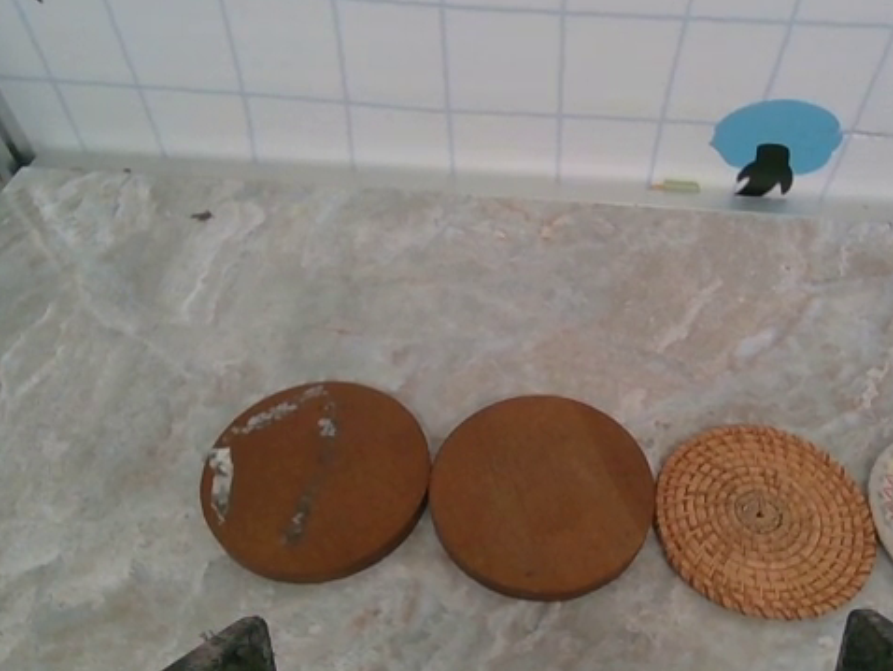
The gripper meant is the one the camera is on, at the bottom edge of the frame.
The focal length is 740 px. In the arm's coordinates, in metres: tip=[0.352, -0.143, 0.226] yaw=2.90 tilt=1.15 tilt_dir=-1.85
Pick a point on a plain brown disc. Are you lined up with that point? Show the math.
Plain brown disc: at (542, 496)
Where the gripper would land if lowered vertically: below the image
Gap right in the image ≈ 0.009 m
Gap up in the image ≈ 0.150 m
Image right, in the arm's axes = (cos(yaw), sin(yaw)) = (cos(2.90), sin(2.90)) = (-0.971, 0.239)
Image up, in the arm's axes = (-sin(yaw), cos(yaw)) = (-0.239, -0.971)
Move = gap right × image right + gap up × image up = 0.009 × (-0.971, 0.239) + 0.150 × (-0.239, -0.971) = (-0.045, -0.143) m
Goal = tip + move = (0.352, -0.143) + (-0.045, -0.143) = (0.307, -0.286) m
Length of the move = √((-0.045)² + (-0.143)²) = 0.150 m
Lined up (within 0.02 m)? 0.150 ≥ 0.02, so no
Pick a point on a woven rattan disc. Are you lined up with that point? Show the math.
Woven rattan disc: at (765, 520)
Where the gripper would land if lowered vertically: below the image
Gap right in the image ≈ 0.118 m
Gap up in the image ≈ 0.141 m
Image right, in the arm's axes = (cos(yaw), sin(yaw)) = (cos(2.90), sin(2.90)) = (-0.971, 0.239)
Image up, in the arm's axes = (-sin(yaw), cos(yaw)) = (-0.239, -0.971)
Move = gap right × image right + gap up × image up = 0.118 × (-0.971, 0.239) + 0.141 × (-0.239, -0.971) = (-0.148, -0.109) m
Goal = tip + move = (0.352, -0.143) + (-0.148, -0.109) = (0.204, -0.252) m
Length of the move = √((-0.148)² + (-0.109)²) = 0.184 m
Lined up (within 0.02 m)? 0.184 ≥ 0.02, so no
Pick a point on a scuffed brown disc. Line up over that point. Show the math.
Scuffed brown disc: at (314, 479)
Where the gripper would land if lowered vertically: below the image
Gap right in the image ≈ -0.100 m
Gap up in the image ≈ 0.157 m
Image right, in the arm's axes = (cos(yaw), sin(yaw)) = (cos(2.90), sin(2.90)) = (-0.971, 0.239)
Image up, in the arm's axes = (-sin(yaw), cos(yaw)) = (-0.239, -0.971)
Move = gap right × image right + gap up × image up = -0.100 × (-0.971, 0.239) + 0.157 × (-0.239, -0.971) = (0.060, -0.176) m
Goal = tip + move = (0.352, -0.143) + (0.060, -0.176) = (0.412, -0.319) m
Length of the move = √(0.060² + (-0.176)²) = 0.186 m
Lined up to begin with (within 0.02 m)? 0.186 ≥ 0.02, so no
